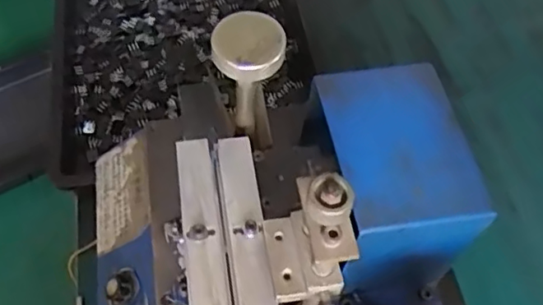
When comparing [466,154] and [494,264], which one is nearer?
[466,154]

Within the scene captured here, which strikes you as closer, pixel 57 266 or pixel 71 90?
pixel 71 90

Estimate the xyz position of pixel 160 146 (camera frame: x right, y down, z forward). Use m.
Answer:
(-0.112, -0.006, 0.578)

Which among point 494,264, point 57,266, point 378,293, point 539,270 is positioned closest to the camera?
point 378,293

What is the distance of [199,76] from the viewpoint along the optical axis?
0.801 meters

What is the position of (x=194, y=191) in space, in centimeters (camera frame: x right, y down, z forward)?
(-5.6, 2.7, 41.7)

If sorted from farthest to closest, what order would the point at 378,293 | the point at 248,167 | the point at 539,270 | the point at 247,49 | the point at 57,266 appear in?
the point at 57,266 > the point at 539,270 > the point at 378,293 > the point at 248,167 > the point at 247,49

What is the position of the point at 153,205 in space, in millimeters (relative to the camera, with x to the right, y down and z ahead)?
(-112, 50, 550)

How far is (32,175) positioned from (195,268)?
3.916 feet

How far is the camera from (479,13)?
0.997m

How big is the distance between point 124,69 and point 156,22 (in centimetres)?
10.3

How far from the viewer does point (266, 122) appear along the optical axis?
19.83 inches

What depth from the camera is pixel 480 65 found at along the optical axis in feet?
3.041

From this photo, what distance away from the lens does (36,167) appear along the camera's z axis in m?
1.450

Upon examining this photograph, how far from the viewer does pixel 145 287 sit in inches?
20.70

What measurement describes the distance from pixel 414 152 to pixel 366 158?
3.5 centimetres

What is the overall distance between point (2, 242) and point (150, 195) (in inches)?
41.93

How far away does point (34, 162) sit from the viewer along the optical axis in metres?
1.459

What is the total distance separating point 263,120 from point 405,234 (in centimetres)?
15.4

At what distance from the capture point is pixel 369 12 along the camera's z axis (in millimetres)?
968

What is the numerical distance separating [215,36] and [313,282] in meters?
0.167

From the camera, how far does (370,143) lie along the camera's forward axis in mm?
434

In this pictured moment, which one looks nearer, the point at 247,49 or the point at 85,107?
the point at 247,49
